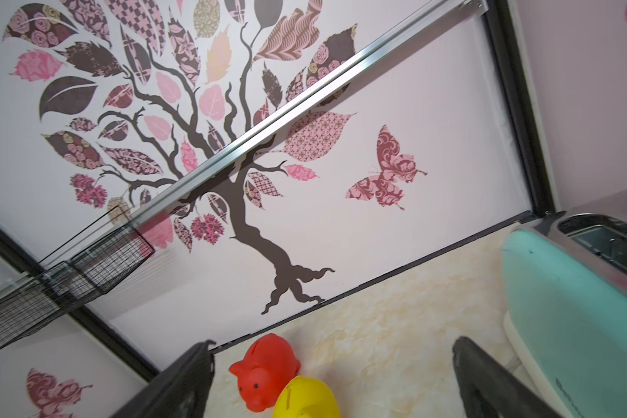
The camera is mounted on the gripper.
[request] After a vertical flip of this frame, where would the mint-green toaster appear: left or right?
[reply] Right
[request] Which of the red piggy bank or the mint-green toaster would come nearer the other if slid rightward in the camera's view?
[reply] The red piggy bank
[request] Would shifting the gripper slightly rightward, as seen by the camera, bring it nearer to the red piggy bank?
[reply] No
